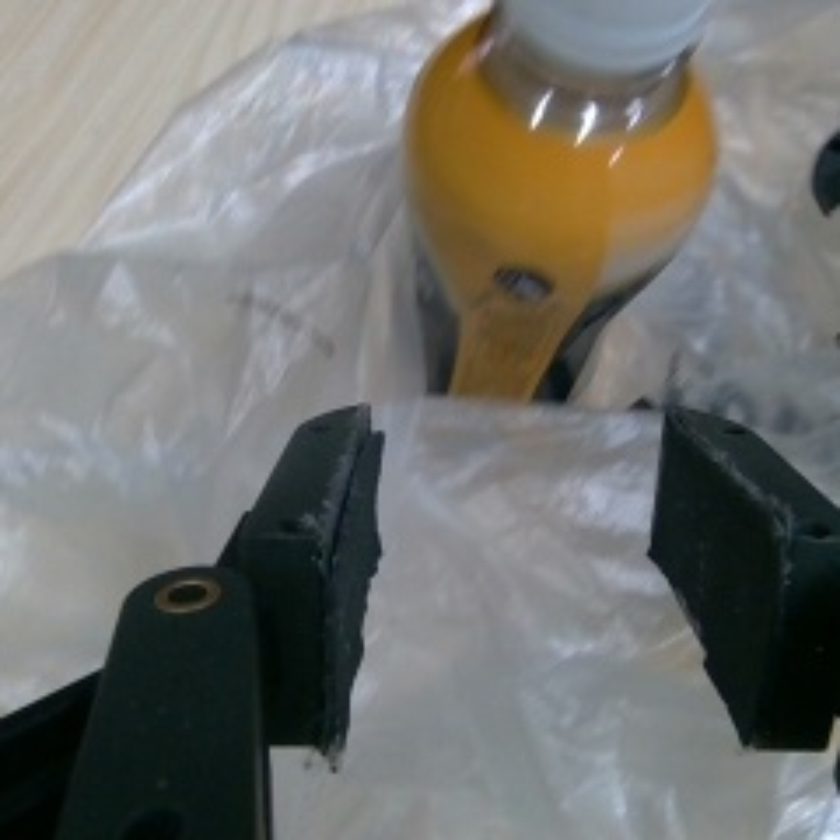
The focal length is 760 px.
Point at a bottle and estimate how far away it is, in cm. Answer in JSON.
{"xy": [561, 148], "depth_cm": 12.1}
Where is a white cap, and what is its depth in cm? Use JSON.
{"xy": [607, 36], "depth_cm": 10.7}
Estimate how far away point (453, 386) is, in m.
0.192
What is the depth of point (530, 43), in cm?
11.2
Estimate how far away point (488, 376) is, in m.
0.181
